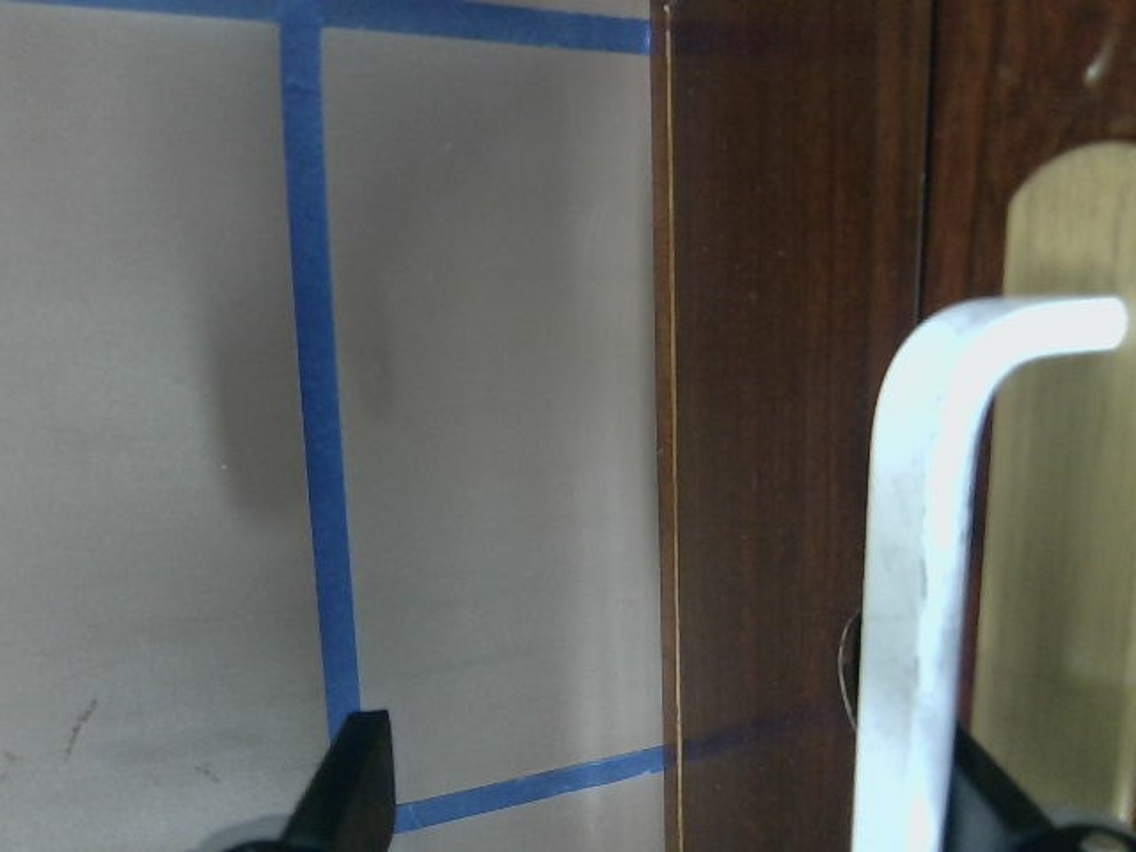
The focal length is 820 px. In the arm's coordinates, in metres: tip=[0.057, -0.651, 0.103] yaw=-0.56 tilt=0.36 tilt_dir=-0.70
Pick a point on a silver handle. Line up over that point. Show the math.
Silver handle: at (923, 570)
Where the gripper would land: (497, 564)
Gap right in the picture ≈ 0.021 m
Gap up in the picture ≈ 0.044 m
Picture right, in the arm's axes = (cos(yaw), sin(yaw)) = (cos(-0.56), sin(-0.56)) = (0.847, -0.531)
Picture up, in the arm's axes = (-sin(yaw), cos(yaw)) = (0.531, 0.847)
Move = gap right × picture right + gap up × picture up = 0.021 × (0.847, -0.531) + 0.044 × (0.531, 0.847) = (0.041, 0.026) m
New position = tip + move = (0.057, -0.651) + (0.041, 0.026) = (0.098, -0.625) m
Length of the move = √(0.041² + 0.026²) = 0.049 m
Lined up to begin with (within 0.02 m)? 0.049 ≥ 0.02, so no
